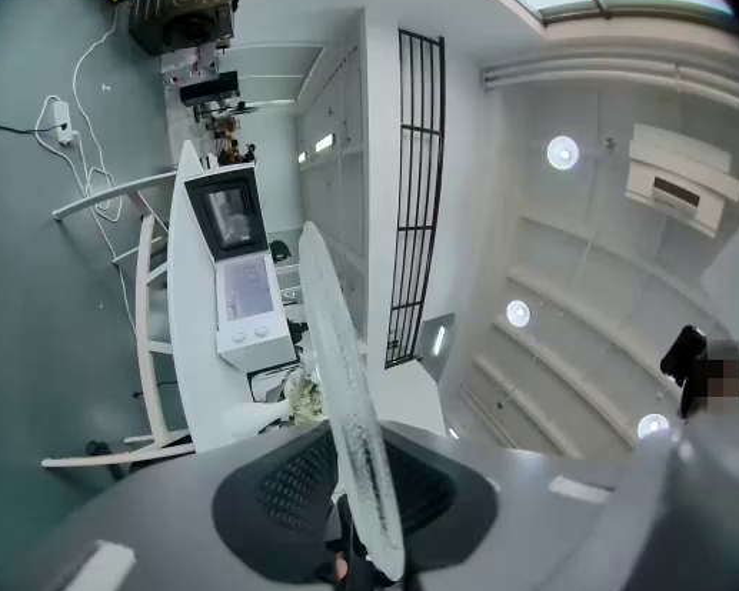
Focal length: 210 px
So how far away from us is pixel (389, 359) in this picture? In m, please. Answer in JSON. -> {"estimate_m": 4.77}
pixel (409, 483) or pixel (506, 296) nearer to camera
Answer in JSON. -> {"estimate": "pixel (409, 483)"}
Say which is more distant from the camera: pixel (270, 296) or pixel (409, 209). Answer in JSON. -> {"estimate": "pixel (409, 209)"}
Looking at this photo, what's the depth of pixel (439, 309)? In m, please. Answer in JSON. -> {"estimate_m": 4.67}
